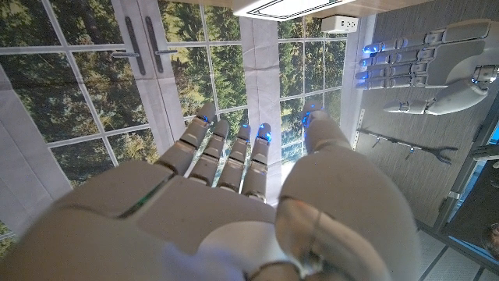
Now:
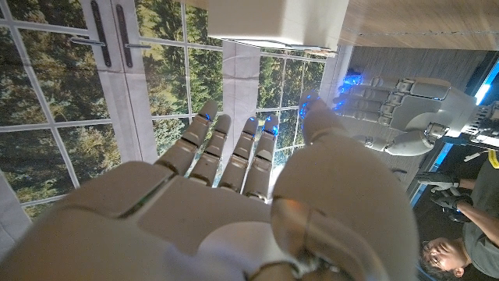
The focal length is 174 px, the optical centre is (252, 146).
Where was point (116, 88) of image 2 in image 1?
[151, 94]
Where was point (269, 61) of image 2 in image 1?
[287, 47]
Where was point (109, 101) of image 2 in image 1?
[146, 106]
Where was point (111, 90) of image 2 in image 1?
[147, 96]
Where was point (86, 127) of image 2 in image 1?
[130, 133]
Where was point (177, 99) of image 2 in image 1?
[204, 98]
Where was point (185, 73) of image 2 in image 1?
[209, 72]
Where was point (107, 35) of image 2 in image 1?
[140, 46]
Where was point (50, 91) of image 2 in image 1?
[99, 104]
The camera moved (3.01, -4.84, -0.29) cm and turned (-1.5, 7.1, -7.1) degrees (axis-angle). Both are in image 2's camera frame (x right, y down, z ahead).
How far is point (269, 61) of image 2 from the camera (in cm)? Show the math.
Same point in image 1: (287, 47)
Lens distortion: small, but non-square pixels can throw off triangulation
Depth: about 66.9 cm
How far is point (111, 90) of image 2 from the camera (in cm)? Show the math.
Same point in image 1: (147, 96)
Lens distortion: small
Without the rotation = (147, 96) rotated by (1.5, -7.1, 7.1) degrees = (122, 71)
Disparity in y = 71 - 90 = -19 px
Pixels from centre = 71 - 146 = -75 px
Depth = (focal length * move down - pixels from centre * move ahead) / disparity = (174 * (-4.84) - (-75) * (-0.29)) / (-19) = (-842.16 - 21.75) / (-19) = -863.91 / (-19) = 45.5 cm
